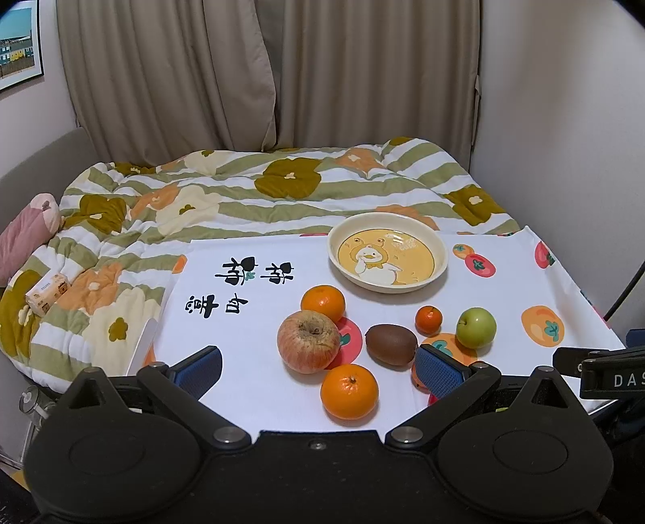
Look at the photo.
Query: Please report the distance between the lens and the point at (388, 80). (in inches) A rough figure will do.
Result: Somewhere near 47 inches.
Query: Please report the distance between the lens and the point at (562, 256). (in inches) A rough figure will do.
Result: Somewhere near 32 inches.
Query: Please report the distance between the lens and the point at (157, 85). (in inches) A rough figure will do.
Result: Somewhere near 43 inches.
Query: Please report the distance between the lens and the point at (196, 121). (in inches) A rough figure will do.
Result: Somewhere near 49 inches.
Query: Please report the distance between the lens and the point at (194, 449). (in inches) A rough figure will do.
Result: Somewhere near 2 inches.
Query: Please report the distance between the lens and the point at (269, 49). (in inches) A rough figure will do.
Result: Somewhere near 41 inches.
